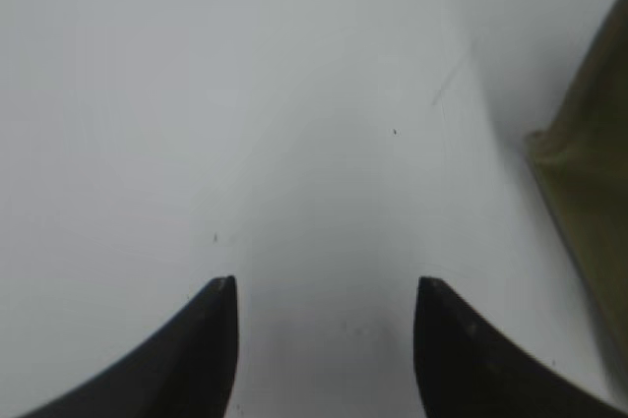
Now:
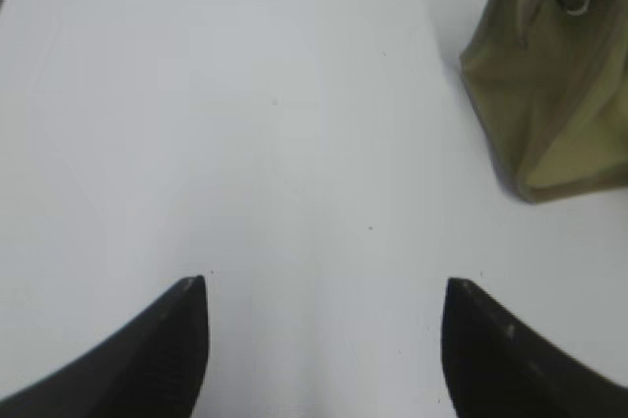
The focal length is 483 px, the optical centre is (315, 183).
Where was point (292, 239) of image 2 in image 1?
out of view
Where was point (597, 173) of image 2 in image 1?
out of view
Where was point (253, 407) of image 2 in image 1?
out of view
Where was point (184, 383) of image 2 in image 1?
on the gripper
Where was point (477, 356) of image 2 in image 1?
on the gripper
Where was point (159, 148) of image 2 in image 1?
[14, 331]
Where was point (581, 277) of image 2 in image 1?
out of view
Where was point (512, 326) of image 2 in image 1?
on the gripper
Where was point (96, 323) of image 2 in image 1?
out of view
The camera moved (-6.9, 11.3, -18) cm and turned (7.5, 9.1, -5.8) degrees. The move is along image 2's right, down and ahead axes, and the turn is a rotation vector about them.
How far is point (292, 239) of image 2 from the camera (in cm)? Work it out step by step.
Match in image 1: out of view, so can't triangulate
Estimated depth ≈ 35.0 cm
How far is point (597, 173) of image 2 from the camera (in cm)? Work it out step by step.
Match in image 1: out of view, so can't triangulate
Estimated depth ≈ 36.1 cm
